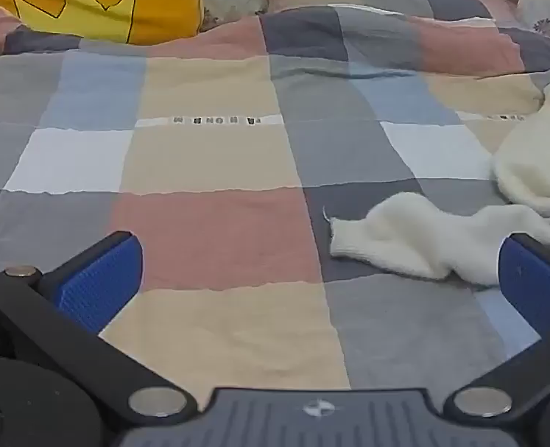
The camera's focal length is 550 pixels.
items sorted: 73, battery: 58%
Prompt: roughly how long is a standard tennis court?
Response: a standard tennis court is about 23.8 metres long.

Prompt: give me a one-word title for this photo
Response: bedspread

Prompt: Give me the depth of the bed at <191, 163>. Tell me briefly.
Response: It's roughly 785 millimeters from the lens.

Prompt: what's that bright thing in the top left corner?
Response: a yellow and orange fabric item

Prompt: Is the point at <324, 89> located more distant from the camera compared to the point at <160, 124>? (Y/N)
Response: Y

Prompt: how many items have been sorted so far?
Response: 73 items have been sorted so far.

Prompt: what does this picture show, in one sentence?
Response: an open gripper with blue pads is held over a patchwork-patterned bedspread with a white sock-like item lying on it.

